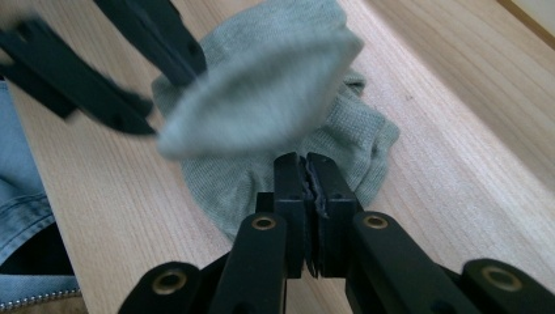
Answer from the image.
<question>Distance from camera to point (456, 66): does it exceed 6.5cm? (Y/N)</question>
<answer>Y</answer>
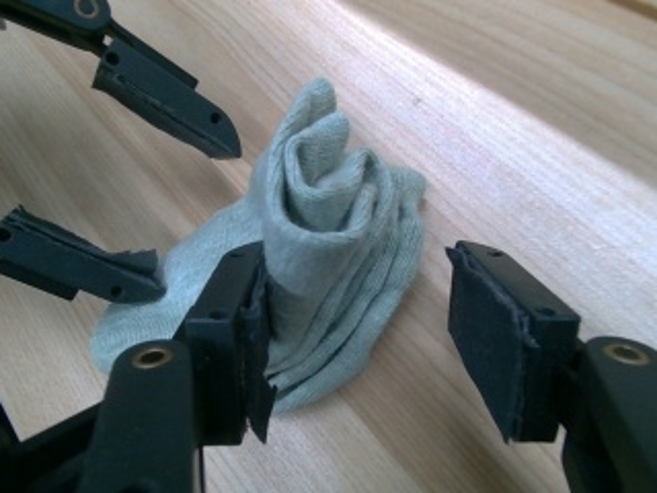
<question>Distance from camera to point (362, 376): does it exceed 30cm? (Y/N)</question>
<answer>N</answer>
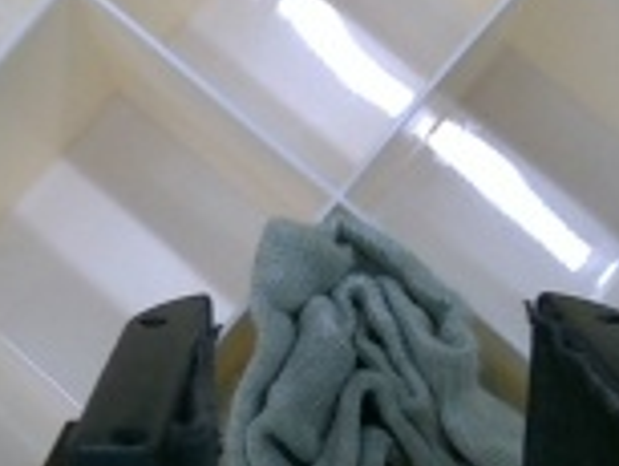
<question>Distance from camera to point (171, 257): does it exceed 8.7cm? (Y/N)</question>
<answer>Y</answer>
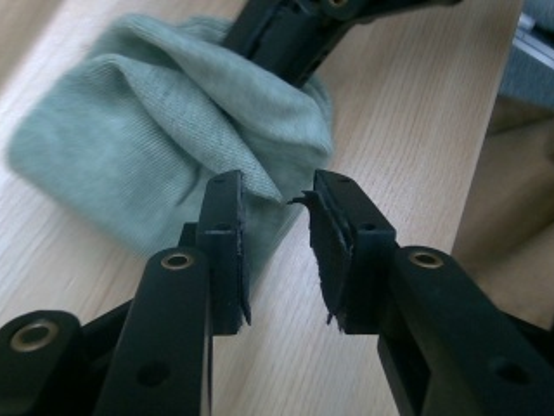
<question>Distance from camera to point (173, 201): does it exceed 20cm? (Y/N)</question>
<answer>N</answer>
